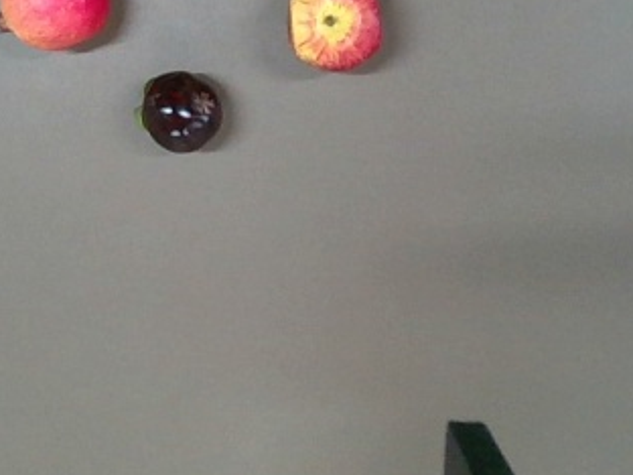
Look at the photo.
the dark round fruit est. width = 6.0 cm.
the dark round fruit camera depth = 57.4 cm.
